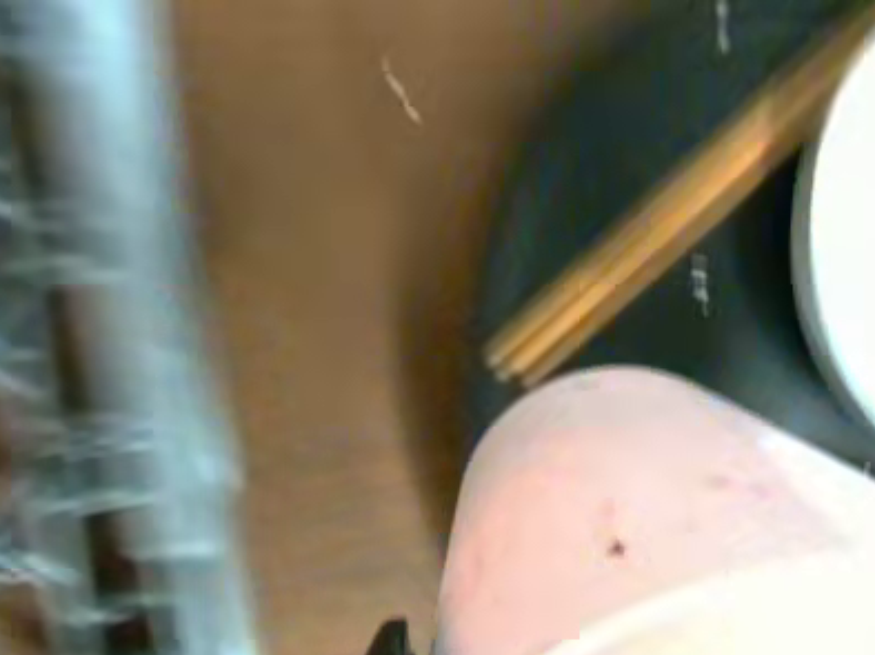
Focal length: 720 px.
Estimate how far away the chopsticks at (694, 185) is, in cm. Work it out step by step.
Actual size ≈ 2.5 cm
Edges: (677, 166), (724, 216)
Size in the image = sqrt((724 - 677)^2 + (216 - 166)^2) = 69 px
Depth = focal length * actual size / size in the image = 720 * 2.5 / 69 = 26.1 cm
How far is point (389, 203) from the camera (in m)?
0.226
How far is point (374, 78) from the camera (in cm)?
22.3
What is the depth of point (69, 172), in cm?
19.6
